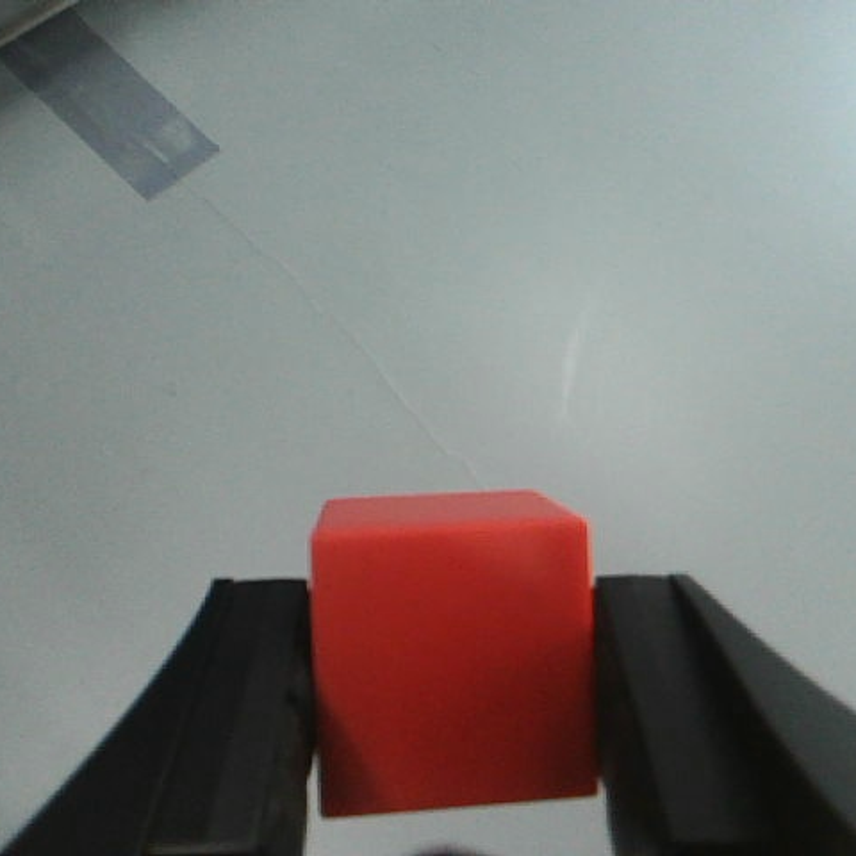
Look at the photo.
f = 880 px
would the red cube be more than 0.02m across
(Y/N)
Y

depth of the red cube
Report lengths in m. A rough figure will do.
0.10

